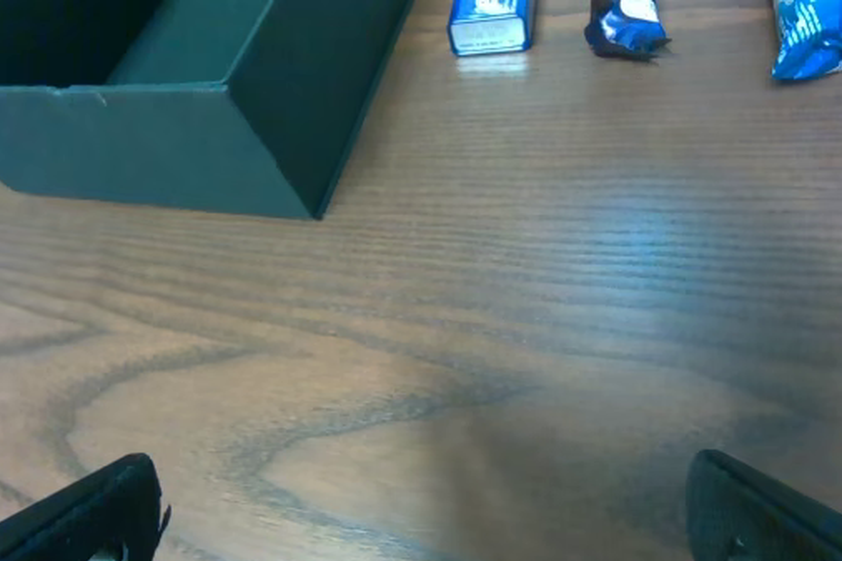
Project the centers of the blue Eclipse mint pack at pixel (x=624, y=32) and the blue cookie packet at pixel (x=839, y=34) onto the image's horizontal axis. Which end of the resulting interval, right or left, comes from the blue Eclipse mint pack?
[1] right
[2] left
[2] left
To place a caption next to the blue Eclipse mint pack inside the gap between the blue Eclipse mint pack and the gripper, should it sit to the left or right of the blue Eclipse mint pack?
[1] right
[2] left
[2] left
